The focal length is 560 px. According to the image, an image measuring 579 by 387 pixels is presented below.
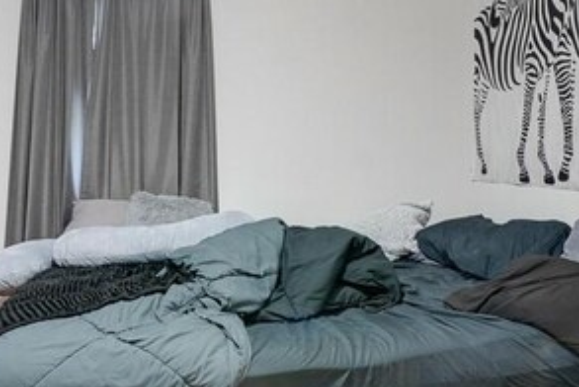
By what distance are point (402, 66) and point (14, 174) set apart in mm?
2295

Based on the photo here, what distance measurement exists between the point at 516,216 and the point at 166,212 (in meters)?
1.74

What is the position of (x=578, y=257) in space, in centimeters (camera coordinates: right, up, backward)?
(103, -22, -215)

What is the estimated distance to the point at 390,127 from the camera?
3.35 m

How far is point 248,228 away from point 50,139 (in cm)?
147

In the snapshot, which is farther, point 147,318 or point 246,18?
point 246,18

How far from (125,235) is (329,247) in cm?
89

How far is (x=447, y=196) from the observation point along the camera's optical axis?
344 cm

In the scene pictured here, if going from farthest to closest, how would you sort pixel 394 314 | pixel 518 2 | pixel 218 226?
pixel 518 2, pixel 218 226, pixel 394 314

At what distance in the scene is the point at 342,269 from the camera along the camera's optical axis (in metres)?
1.95

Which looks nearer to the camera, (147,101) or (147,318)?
(147,318)

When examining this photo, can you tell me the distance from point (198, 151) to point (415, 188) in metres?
1.31

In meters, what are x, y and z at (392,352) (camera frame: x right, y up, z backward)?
(0.27, -0.42, -1.56)

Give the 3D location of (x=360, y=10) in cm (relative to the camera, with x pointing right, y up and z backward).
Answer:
(41, 109, -328)

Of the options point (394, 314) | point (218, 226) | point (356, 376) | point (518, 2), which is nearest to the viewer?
point (356, 376)

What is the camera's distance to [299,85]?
3237 mm

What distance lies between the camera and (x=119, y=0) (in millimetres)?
2949

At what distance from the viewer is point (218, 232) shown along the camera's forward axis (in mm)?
2355

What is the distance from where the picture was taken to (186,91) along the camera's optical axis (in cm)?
305

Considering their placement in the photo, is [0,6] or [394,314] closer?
[394,314]

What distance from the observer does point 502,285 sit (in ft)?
6.24

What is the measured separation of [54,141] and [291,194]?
1362 millimetres

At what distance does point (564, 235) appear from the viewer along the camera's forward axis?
2334 millimetres
